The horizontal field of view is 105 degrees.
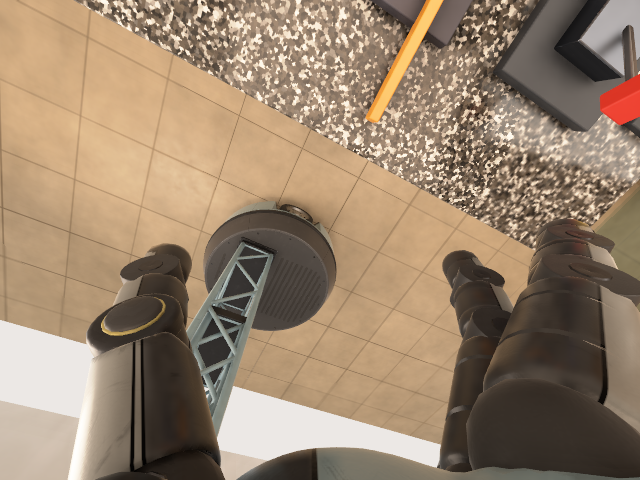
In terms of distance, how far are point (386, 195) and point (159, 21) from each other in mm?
1085

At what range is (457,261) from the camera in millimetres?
148

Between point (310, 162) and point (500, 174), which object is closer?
point (500, 174)

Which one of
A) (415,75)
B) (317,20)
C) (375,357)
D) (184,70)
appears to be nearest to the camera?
(317,20)

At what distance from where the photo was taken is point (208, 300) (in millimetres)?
638

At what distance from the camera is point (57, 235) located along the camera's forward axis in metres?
1.272

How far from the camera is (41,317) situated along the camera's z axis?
1.490 m

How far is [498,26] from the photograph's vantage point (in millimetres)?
273

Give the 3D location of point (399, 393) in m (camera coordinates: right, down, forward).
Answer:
(0.606, 1.169, 1.873)

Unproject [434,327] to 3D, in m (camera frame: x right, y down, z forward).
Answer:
(0.745, 0.570, 1.601)

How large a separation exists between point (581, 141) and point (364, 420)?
232.3cm

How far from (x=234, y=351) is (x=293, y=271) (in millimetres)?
509

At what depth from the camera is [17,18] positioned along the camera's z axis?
0.911 m

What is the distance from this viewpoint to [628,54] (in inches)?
8.90

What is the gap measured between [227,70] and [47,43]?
1.276 m

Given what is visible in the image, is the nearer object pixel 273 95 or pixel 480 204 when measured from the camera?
pixel 273 95

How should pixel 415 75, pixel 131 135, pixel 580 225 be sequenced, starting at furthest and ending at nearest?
pixel 131 135 > pixel 415 75 > pixel 580 225

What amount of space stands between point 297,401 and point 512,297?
5.449ft

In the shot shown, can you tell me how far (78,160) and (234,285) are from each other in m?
0.929

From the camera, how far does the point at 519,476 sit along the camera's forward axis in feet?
0.105

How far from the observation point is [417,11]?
0.831ft

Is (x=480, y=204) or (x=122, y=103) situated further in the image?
(x=122, y=103)

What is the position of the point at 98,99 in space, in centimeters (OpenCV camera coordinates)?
(-92.3, -58.5, 102.4)
